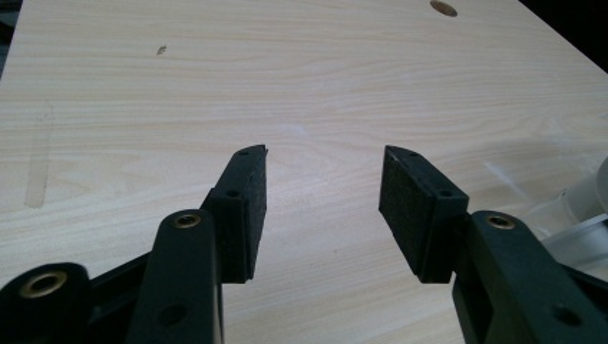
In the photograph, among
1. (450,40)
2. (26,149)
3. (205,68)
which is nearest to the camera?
(26,149)

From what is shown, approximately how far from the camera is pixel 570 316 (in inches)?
1.95

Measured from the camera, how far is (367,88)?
0.327m

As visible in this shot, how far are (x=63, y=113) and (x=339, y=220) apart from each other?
21.2 cm

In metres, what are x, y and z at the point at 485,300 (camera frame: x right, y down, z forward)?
(0.041, 0.029, 0.068)

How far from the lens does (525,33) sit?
0.532m

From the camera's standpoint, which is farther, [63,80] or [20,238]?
[63,80]

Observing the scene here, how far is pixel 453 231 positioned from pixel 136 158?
0.675 ft

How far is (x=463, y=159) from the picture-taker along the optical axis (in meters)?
0.299

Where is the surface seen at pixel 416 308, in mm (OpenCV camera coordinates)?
(74, 90, 201)

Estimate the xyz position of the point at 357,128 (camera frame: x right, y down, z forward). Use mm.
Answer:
(51, -40, 287)

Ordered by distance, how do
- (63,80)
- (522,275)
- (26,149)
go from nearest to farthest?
(522,275)
(26,149)
(63,80)

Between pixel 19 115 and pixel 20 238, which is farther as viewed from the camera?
pixel 19 115

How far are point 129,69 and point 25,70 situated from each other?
7.0 centimetres

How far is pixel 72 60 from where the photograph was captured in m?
0.248

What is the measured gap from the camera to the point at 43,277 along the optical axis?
2.29 inches

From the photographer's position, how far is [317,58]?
334mm

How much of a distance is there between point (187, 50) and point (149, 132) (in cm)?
10.3

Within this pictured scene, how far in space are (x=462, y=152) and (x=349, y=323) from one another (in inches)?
8.19

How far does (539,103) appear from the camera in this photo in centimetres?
40.3

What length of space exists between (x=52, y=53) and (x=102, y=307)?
0.897ft

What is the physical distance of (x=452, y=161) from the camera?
0.965 ft

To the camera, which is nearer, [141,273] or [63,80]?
[141,273]
